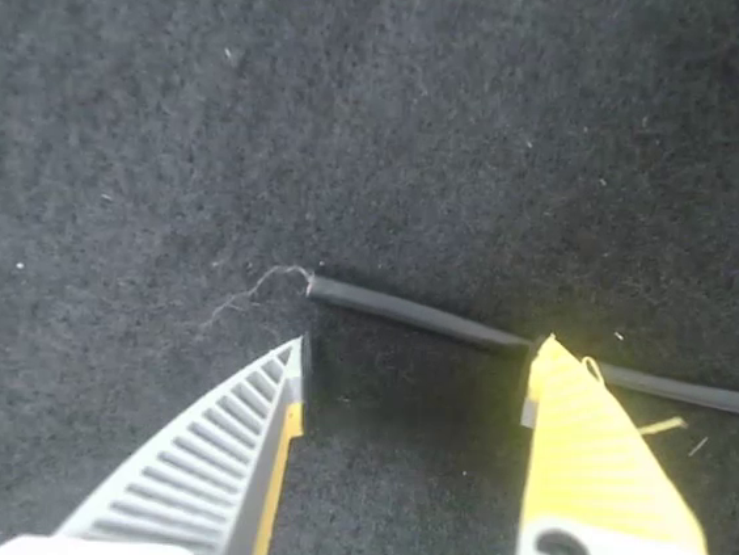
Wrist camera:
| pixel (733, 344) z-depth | 12 centimetres |
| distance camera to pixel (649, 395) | 13 centimetres |
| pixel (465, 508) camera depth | 13 centimetres |
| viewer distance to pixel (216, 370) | 12 centimetres |
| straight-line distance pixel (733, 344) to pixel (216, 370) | 11 centimetres |
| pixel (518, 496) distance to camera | 13 centimetres |
